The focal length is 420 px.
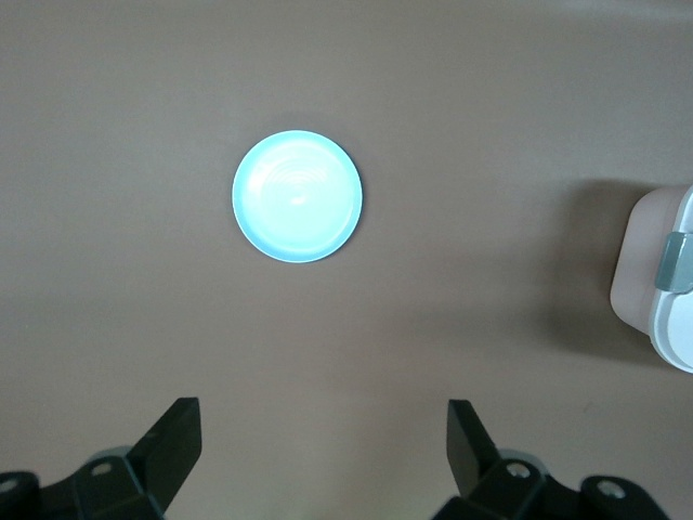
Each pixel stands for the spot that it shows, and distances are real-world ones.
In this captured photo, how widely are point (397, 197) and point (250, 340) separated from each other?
1.015 ft

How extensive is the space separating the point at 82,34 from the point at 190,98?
0.575 ft

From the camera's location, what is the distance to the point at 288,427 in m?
0.661

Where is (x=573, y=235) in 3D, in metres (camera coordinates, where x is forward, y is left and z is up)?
(0.600, -0.321, 0.042)

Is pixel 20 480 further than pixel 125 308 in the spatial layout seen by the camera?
No

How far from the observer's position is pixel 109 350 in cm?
65.7

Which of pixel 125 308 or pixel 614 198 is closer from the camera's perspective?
pixel 614 198

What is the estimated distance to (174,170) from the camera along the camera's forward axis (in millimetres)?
612

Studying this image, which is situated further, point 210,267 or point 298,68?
point 210,267

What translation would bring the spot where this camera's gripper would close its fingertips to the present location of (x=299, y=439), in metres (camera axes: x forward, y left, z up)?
(0.499, 0.070, -0.214)

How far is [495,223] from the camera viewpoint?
0.602m

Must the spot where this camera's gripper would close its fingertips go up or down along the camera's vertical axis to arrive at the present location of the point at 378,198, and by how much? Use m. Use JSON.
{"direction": "up", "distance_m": 0.157}

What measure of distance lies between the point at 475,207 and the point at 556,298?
18.0 centimetres

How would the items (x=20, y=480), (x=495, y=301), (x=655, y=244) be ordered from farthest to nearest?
1. (x=495, y=301)
2. (x=655, y=244)
3. (x=20, y=480)

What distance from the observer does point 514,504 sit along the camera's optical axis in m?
0.091

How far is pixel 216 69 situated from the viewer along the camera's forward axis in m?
0.589

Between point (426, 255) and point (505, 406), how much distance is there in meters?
0.266

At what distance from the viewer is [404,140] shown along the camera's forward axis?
0.592m

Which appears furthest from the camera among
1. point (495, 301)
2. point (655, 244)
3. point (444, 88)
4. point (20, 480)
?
point (495, 301)

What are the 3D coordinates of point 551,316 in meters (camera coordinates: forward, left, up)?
(0.618, -0.298, -0.077)

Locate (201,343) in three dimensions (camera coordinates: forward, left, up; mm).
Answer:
(648, 229, -123)

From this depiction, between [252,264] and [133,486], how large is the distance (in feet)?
1.777

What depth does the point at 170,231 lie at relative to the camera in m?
0.625

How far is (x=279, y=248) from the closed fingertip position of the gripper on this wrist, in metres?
0.467

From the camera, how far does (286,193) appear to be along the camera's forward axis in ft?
1.969

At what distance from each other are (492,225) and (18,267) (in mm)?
721

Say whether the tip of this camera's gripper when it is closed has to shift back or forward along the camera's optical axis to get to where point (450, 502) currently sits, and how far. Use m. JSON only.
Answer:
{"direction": "back", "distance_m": 0.078}
